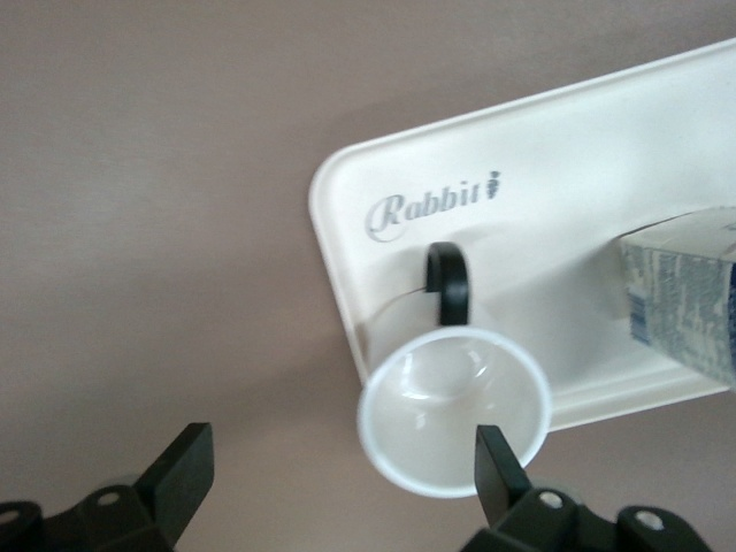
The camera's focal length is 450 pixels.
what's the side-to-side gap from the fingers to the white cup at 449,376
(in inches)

2.5 in to the right

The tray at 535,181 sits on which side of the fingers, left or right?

right

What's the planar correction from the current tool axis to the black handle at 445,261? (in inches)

1.8 in to the right / 2.6 in up

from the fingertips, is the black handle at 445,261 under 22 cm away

yes

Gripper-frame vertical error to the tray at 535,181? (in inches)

4.5 in up

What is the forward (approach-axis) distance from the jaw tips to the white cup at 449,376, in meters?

approx. 0.143 m

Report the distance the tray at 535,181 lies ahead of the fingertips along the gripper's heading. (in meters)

approx. 0.121 m

